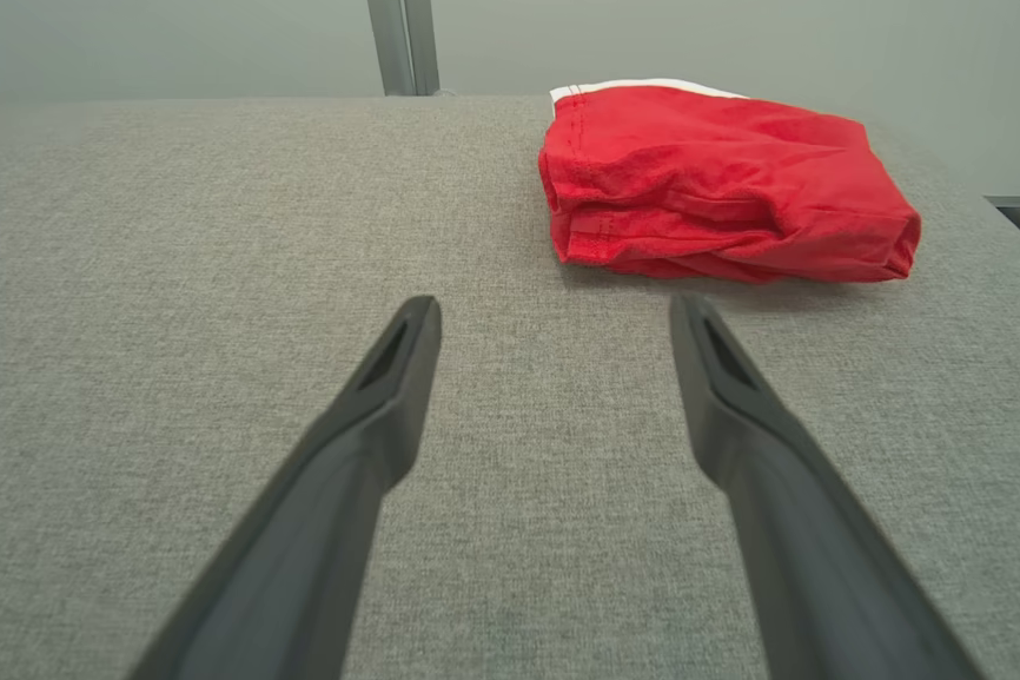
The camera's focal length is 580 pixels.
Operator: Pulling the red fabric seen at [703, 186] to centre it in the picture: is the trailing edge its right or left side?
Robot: right
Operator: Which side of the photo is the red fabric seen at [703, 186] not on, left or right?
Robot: left
